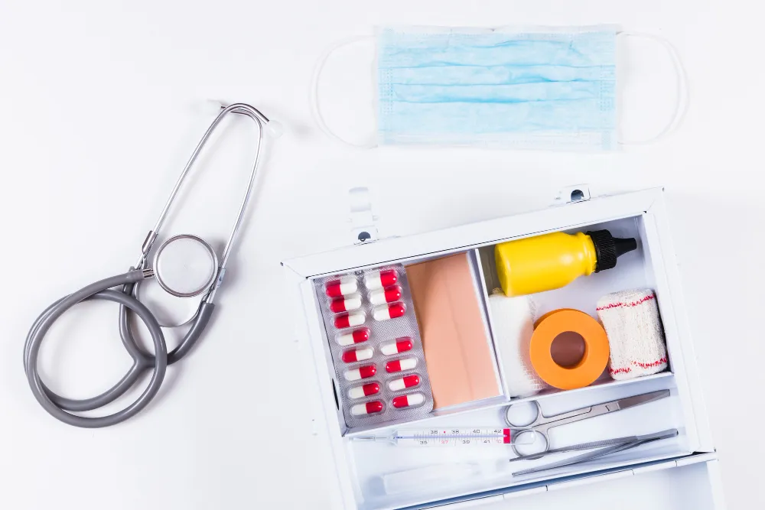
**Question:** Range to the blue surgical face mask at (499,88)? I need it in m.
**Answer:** 0.759 metres

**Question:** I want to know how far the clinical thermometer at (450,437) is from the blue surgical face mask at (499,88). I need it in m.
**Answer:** 0.263 metres

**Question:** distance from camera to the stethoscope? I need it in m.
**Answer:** 0.727 metres

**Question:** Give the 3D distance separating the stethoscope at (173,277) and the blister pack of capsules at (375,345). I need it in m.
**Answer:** 0.160 metres

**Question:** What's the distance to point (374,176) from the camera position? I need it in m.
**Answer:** 0.756 metres

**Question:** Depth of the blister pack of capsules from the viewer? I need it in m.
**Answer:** 0.682 metres

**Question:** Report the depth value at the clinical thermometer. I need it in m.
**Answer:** 0.696 metres

